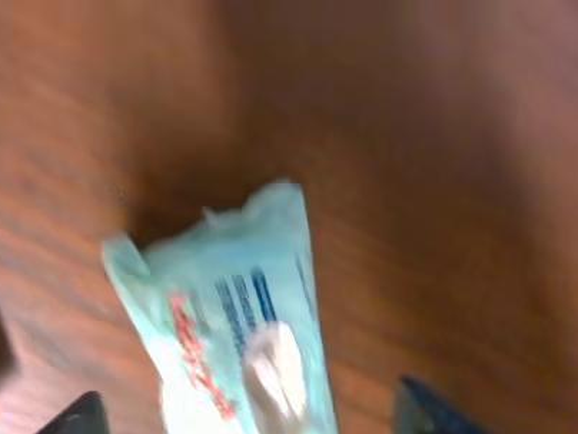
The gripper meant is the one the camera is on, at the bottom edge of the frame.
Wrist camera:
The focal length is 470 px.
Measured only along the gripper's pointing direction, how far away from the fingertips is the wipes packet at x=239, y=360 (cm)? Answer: roughly 5.3 cm
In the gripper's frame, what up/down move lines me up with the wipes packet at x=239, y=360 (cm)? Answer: down: 2.3 cm
